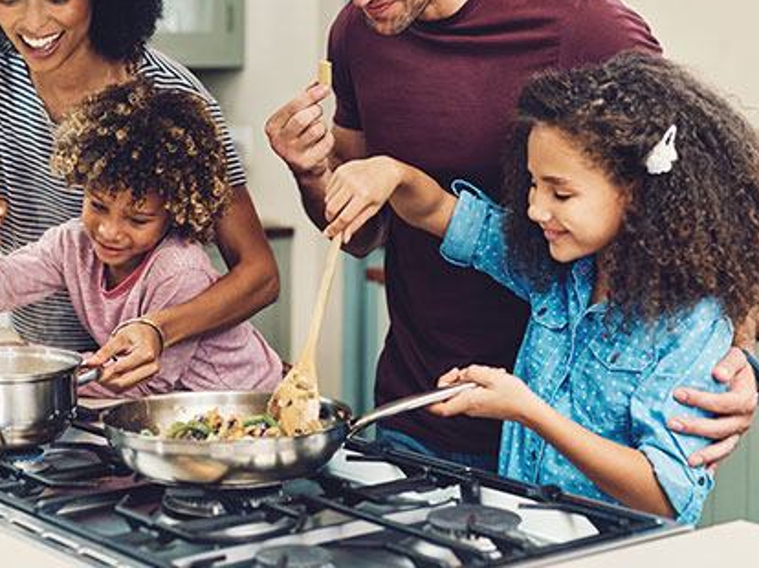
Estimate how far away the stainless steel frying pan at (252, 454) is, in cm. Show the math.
Endpoints: (104, 415), (371, 415)
Real size ≈ 26.5 cm
Apparent size = 371 - 104 = 267 px
Focal length ≈ 1270 px
Distance from the camera = focal length * real size / apparent size = 1270 * 26.5 / 267 = 126.0 cm
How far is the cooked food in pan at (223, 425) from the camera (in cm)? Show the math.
Endpoints: (145, 432), (282, 432)
Real size ≈ 14.9 cm
Apparent size = 282 - 145 = 137 px
Distance from the camera = focal length * real size / apparent size = 1270 * 14.9 / 137 = 138.1 cm
